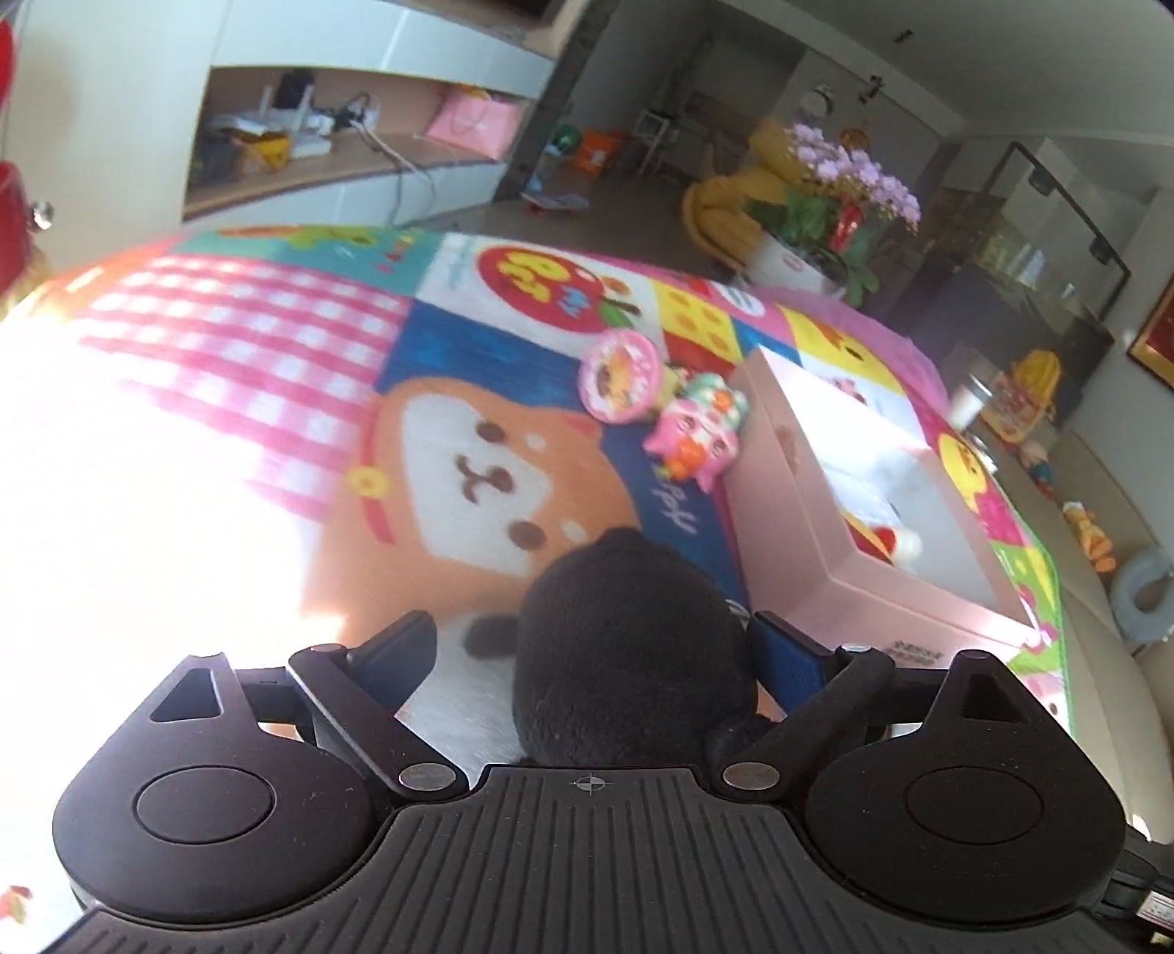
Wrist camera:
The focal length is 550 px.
What is the true 3D distance from the pink box at pixel [882, 610] to the pink bag at pixel [475, 124]? (Unit: centimeters)
223.1 cm

What is the true 3D distance from the white pot at pixel [772, 263] to the pink-and-yellow toy at pixel [695, 439]? (Unit: centimeters)
111.0 cm

How wide is the pink-and-yellow toy at pixel [695, 439], so I know how far to open the claw? (Unit: centimeters)
4.9 cm

